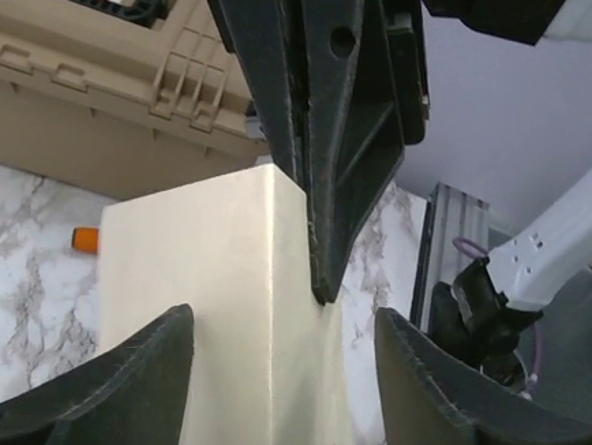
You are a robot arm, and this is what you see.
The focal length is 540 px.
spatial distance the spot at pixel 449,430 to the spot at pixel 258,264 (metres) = 0.082
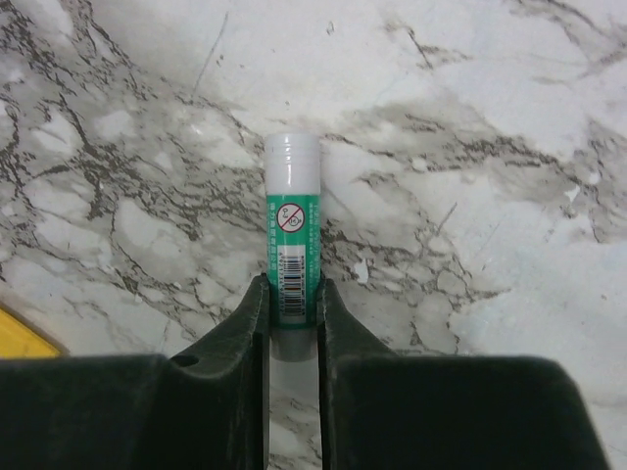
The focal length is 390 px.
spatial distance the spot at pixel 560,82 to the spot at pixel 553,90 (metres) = 0.004
